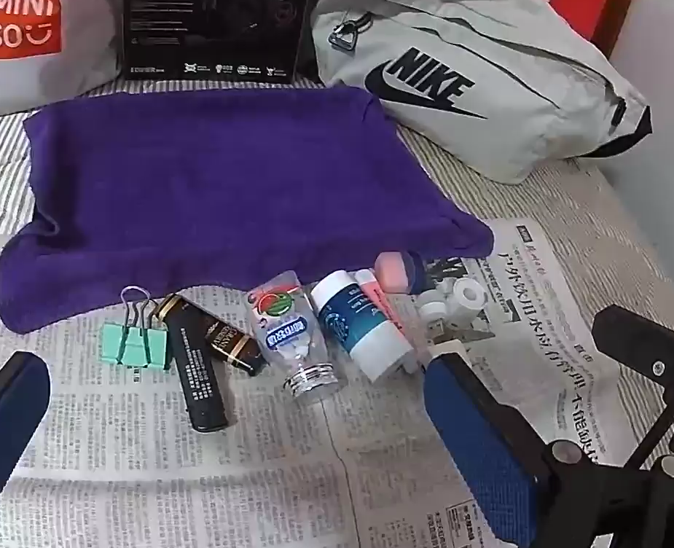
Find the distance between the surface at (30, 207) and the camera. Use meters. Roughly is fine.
0.31 meters

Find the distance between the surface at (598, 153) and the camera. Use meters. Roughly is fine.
0.56 meters

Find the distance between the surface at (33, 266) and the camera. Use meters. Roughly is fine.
0.24 meters

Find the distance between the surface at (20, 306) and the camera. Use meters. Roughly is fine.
0.24 meters

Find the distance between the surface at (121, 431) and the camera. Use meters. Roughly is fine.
0.23 meters

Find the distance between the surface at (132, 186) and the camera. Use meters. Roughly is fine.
0.34 meters

